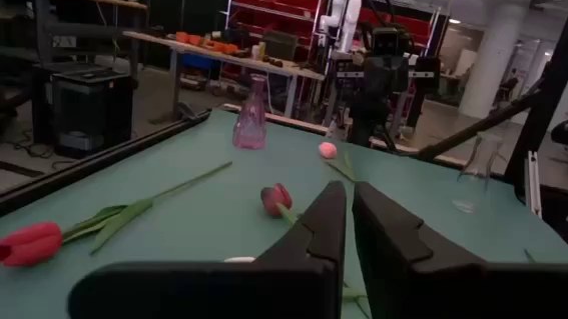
If you cut the picture in two and binned the half without the long leaf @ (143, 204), which half, left or right, did you bin? right
If the camera wanted to lean toward the long leaf, which way would it lean, right or left? left
